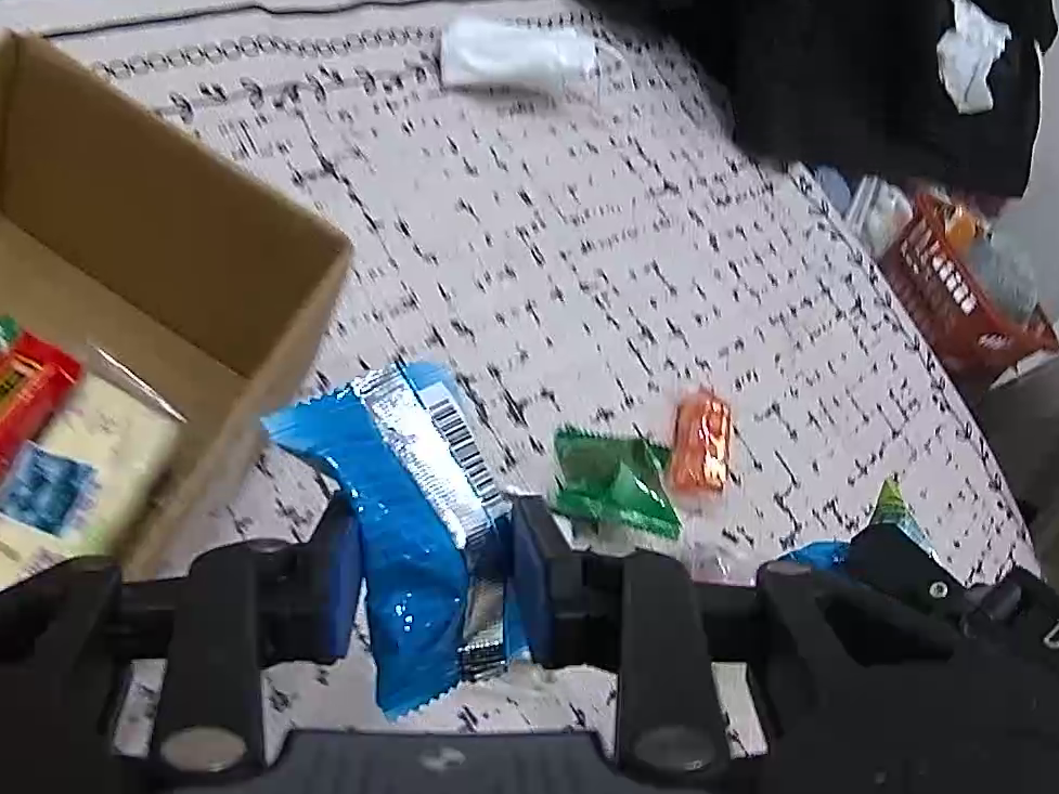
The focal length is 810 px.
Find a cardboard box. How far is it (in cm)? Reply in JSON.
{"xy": [26, 192], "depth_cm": 29.2}
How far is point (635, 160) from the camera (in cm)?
50.2
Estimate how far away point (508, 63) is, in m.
0.46
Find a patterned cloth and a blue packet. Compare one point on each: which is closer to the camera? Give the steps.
Patterned cloth: at (592, 256), depth ≈ 44.1 cm
Blue packet: at (394, 437), depth ≈ 13.9 cm
Comparison: 13.9 < 44.1
Answer: blue packet
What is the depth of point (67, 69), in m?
0.25
